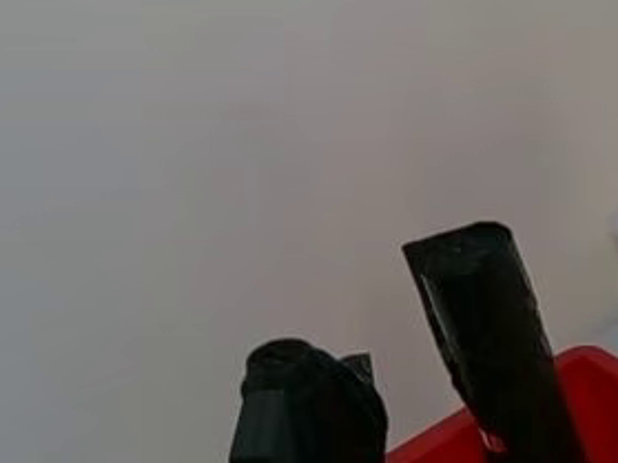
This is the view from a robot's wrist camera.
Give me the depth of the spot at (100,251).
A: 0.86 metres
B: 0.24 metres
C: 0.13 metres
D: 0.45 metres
D: 0.45 metres
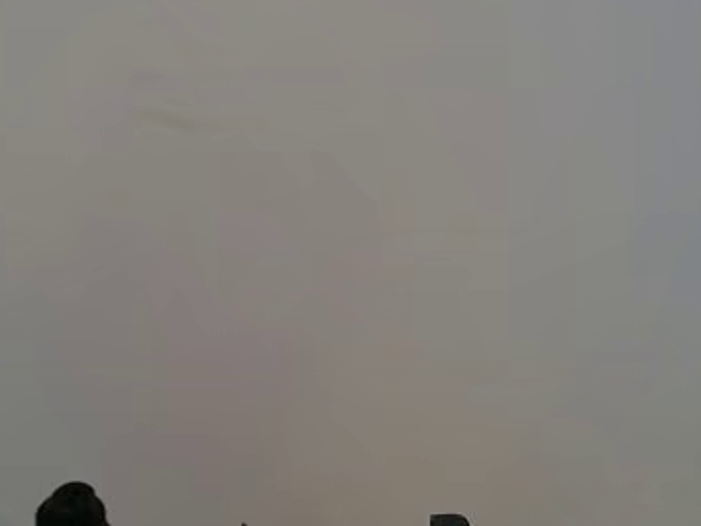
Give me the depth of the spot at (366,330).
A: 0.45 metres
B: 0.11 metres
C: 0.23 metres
A: 0.45 metres
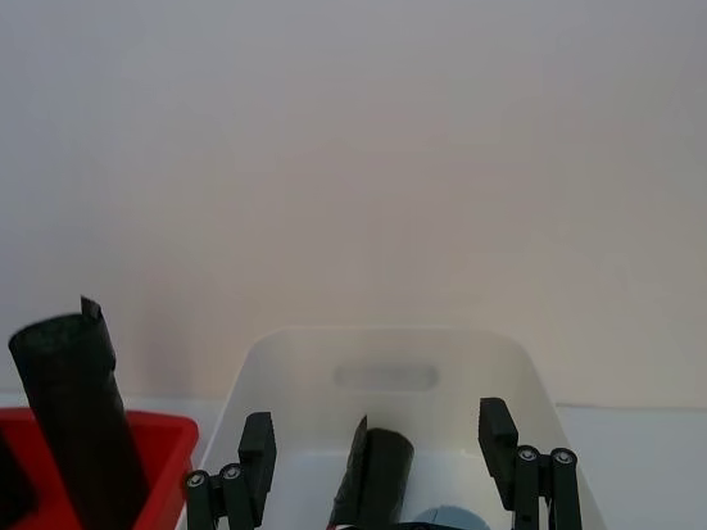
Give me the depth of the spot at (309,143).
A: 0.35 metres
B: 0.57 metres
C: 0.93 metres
A: 0.35 metres
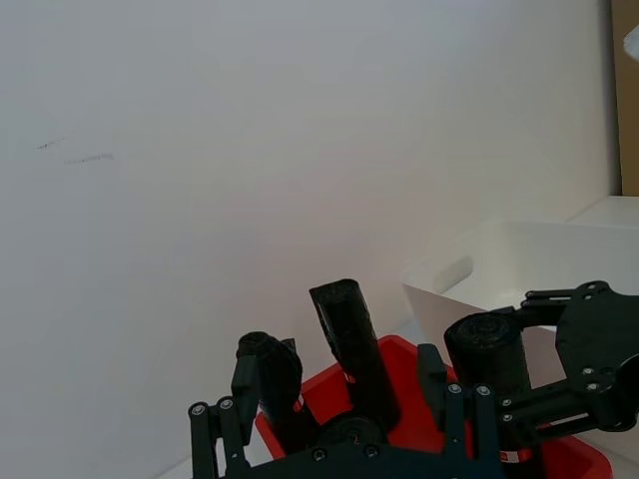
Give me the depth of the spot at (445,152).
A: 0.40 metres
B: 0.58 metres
B: 0.58 metres
